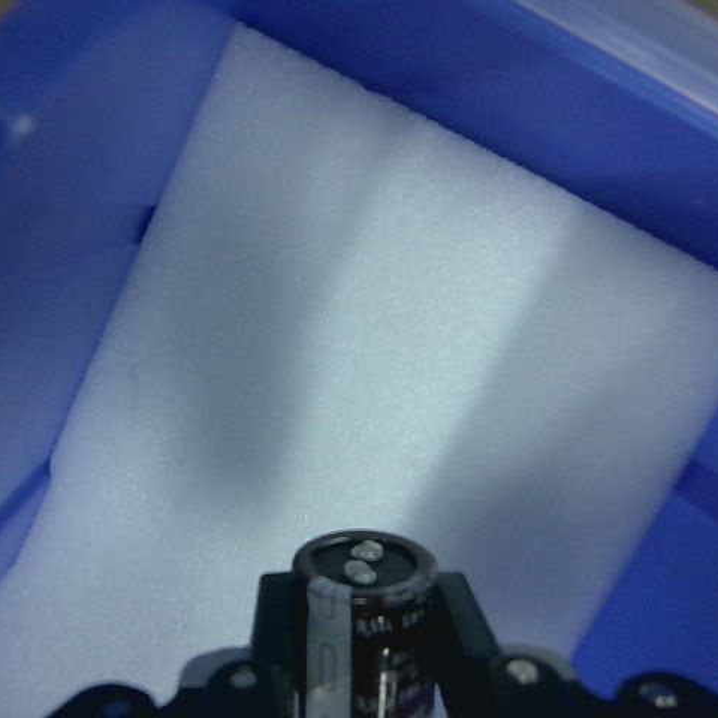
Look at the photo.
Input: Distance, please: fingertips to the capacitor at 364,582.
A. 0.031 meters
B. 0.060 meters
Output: A. 0.031 meters
